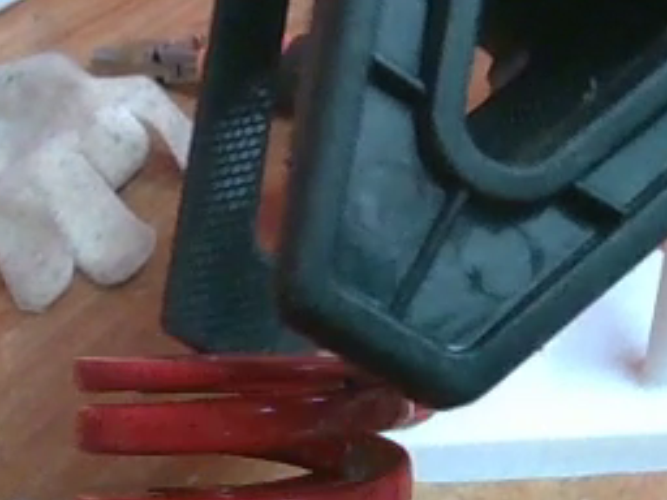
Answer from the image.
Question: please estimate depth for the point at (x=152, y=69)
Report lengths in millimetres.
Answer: 506 millimetres.

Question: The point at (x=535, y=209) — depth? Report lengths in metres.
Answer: 0.066 metres.

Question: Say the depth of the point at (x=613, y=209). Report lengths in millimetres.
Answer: 66 millimetres.

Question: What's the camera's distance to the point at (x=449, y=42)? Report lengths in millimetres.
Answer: 62 millimetres.

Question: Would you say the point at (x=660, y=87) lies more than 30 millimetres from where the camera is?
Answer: Yes.

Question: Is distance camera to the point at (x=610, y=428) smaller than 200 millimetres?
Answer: No.

